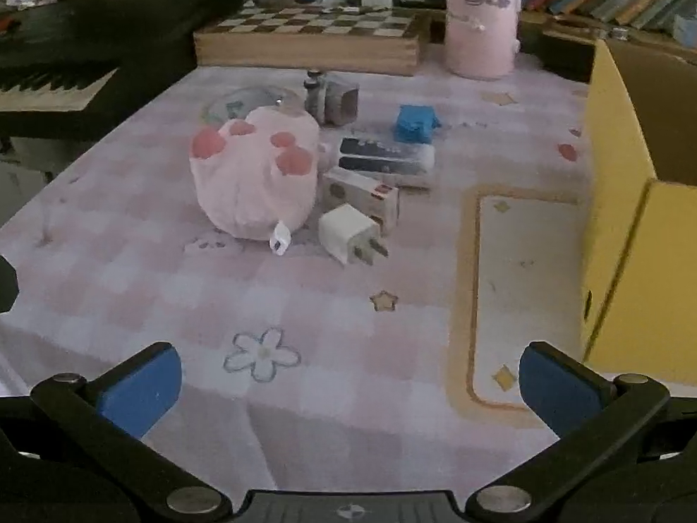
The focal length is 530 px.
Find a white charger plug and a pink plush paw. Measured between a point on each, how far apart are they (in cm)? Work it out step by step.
White charger plug: at (350, 236), depth ≈ 31.8 cm
Pink plush paw: at (255, 176), depth ≈ 31.5 cm
Offset in the image plane ≈ 6.8 cm
Depth offset = 31.8 - 31.5 = 0.3 cm
Total distance = √(offset in the image plane² + depth offset²) = √(6.8² + 0.3²) = 6.8 cm
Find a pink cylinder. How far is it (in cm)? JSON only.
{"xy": [484, 7], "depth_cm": 53.4}
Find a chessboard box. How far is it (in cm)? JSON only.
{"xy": [311, 35], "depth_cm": 59.4}
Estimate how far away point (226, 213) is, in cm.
32.6
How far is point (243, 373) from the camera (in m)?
0.26
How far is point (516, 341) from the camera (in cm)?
27.3
